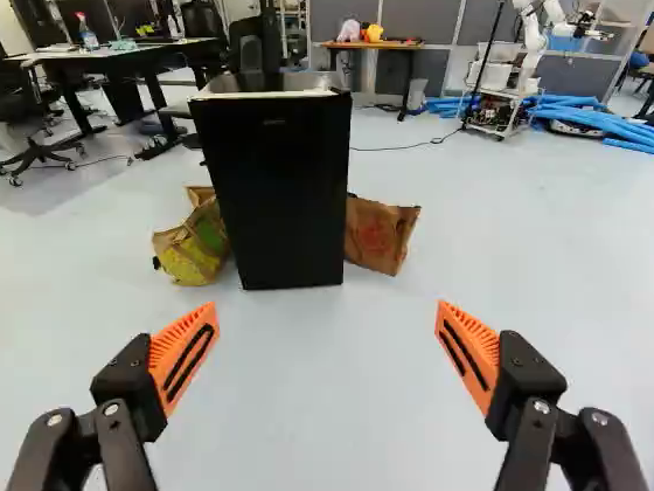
Prompt: Is point (74, 181) nearer to the point the photo was taken from than the black fridge at (277, 189)? (yes/no)
Response: No.

Prompt: Let me know the depth of the brown bag at (381, 237). Use cm.
Response: 132 cm.

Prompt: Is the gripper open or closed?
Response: It is open.

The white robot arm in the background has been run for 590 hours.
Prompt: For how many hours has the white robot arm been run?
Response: The white robot arm has been run for 590 hours.

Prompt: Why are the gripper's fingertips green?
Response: The gripper's fingertips are not green; they are orange.

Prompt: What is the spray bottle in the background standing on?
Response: The spray bottle is standing on the black desk.

